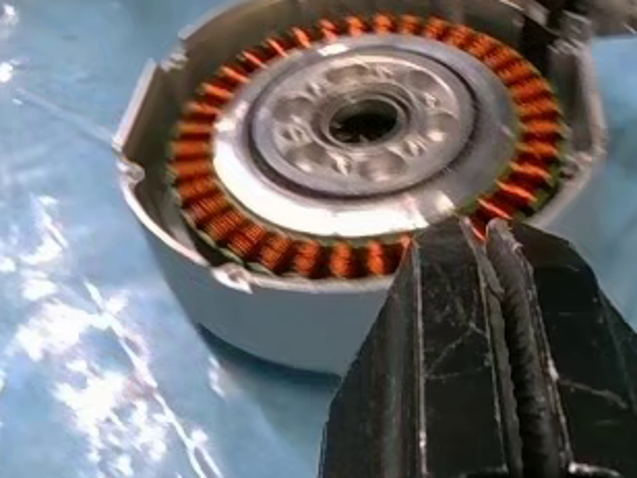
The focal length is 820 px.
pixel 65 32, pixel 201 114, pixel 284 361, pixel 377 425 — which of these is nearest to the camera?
pixel 377 425

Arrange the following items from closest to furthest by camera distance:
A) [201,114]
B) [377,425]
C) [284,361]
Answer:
[377,425] < [284,361] < [201,114]

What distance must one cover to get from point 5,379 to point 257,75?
3.15 inches

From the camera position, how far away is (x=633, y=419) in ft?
0.212

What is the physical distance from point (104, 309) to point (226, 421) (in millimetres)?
40

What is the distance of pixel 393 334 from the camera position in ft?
0.252

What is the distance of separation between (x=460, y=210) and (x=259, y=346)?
0.140 ft

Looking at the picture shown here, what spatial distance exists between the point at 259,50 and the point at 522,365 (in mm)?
128

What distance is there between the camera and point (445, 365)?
0.070 meters

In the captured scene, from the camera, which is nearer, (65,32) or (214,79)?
(214,79)

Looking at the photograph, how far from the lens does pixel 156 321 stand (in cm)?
17.5

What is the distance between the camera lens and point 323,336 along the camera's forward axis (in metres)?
0.139

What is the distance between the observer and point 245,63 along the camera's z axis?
18.2 cm

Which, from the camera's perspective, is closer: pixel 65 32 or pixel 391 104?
pixel 391 104

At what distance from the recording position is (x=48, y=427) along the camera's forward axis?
0.533ft

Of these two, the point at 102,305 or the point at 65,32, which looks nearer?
the point at 102,305

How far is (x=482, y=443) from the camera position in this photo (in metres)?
0.063

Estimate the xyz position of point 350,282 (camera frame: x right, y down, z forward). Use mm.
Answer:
(5, 7, 131)

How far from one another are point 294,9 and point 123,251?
68mm

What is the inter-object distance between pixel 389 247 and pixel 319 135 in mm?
31

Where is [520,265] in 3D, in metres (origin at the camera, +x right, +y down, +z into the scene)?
(0.020, 0.003, 0.082)

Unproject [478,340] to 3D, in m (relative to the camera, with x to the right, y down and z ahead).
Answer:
(0.014, 0.009, 0.073)

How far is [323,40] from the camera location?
0.181 metres
